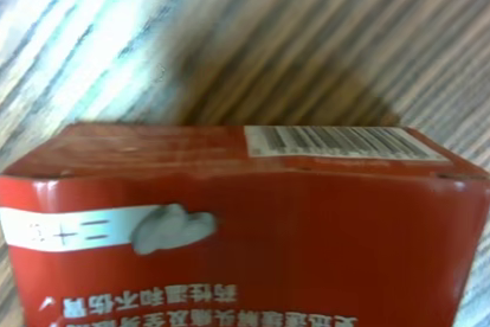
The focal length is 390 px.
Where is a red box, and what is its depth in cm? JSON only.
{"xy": [243, 256], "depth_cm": 5.7}
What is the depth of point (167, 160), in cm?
5.7
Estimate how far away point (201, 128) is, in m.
0.076
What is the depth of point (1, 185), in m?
0.052
